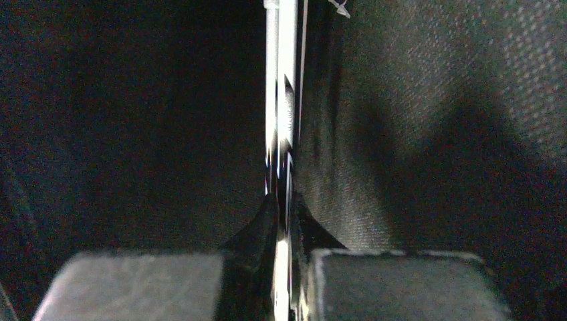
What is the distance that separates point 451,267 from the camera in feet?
0.107

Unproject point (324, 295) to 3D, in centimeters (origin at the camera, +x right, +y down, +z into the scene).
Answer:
(0.5, 1.6, 3.6)

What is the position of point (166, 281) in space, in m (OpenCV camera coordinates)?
(-0.013, 0.013, 0.032)

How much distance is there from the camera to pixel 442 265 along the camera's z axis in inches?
1.29

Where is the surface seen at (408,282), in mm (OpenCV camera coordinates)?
(14, 13, 32)

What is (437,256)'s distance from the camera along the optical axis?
0.034 meters

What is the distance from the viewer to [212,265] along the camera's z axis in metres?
0.036

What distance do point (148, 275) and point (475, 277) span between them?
0.037m

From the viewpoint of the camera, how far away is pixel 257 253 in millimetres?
74

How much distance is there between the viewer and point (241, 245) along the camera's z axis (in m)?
0.082

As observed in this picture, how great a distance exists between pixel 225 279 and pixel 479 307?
3.0 centimetres

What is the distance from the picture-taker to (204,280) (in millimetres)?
34

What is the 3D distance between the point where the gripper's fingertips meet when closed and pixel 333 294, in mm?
115

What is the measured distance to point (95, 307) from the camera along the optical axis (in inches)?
1.19

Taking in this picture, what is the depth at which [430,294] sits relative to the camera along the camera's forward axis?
0.031 meters
